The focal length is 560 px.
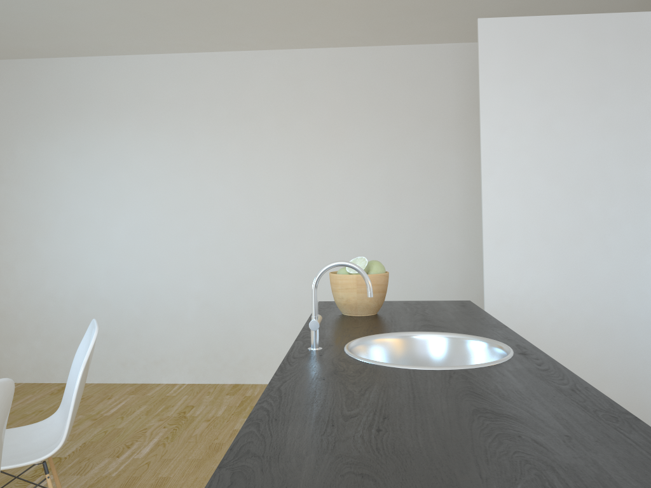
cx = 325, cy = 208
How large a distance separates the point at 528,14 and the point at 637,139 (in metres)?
1.32

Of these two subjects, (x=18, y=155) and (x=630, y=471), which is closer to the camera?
(x=630, y=471)

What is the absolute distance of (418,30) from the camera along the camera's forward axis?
4179 mm

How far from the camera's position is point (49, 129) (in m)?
4.70

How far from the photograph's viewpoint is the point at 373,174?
4.50 meters

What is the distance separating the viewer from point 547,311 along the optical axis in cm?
306

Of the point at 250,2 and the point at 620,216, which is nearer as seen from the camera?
the point at 620,216

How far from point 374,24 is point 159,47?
1.75 metres

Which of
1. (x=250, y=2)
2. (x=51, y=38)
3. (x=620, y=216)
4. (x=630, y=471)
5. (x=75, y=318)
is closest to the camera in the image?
(x=630, y=471)

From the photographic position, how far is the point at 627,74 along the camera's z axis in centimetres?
307

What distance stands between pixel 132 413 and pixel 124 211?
162 centimetres

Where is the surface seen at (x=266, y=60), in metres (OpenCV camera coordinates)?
(-0.48, -1.21, 4.59)

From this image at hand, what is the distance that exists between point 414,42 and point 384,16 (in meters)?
0.63

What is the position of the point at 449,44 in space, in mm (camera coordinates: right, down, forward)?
(988, -1313, 4494)

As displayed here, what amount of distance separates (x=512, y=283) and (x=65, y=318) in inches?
140

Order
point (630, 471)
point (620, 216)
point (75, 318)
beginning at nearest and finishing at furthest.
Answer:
point (630, 471) → point (620, 216) → point (75, 318)

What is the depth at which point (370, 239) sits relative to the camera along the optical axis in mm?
4487

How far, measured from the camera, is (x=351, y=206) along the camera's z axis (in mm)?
4507

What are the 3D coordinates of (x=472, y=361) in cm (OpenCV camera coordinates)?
(38, 40, 147)

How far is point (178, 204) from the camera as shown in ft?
15.1

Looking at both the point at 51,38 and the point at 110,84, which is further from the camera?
the point at 110,84

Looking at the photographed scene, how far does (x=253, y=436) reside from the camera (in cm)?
81

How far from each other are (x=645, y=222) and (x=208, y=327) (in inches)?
126
